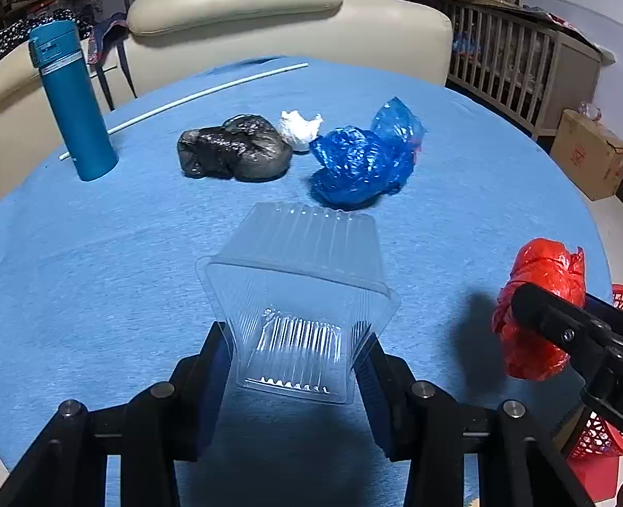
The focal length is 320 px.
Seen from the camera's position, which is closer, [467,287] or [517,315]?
[517,315]

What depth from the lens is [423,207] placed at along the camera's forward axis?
0.297 m

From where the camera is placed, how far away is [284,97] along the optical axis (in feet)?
1.653

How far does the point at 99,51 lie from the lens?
52.0 cm

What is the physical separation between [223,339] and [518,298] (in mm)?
129

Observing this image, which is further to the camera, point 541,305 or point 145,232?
point 145,232

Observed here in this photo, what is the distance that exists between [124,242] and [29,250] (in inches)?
5.67

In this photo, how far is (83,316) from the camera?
0.209 metres

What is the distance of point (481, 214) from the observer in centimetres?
29.2

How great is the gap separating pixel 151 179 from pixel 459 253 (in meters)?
0.340

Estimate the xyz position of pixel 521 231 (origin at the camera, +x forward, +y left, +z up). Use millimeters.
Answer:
(276, -216, 22)

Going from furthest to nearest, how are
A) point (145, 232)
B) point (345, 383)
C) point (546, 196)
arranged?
point (546, 196)
point (145, 232)
point (345, 383)

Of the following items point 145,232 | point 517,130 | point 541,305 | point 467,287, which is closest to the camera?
point 541,305

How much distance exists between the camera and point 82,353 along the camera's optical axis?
18.7cm

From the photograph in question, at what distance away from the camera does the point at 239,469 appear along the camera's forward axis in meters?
0.146

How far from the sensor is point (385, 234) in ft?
0.895

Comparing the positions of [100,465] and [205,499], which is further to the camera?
[205,499]

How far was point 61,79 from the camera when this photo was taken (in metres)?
0.247

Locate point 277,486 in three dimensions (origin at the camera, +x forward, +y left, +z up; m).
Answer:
(0.140, 0.016, -0.127)

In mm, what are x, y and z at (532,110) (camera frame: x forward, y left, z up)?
(1435, -1343, 840)

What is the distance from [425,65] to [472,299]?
2.674ft

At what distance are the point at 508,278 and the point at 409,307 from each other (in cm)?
10.1

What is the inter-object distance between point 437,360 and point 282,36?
0.760 meters
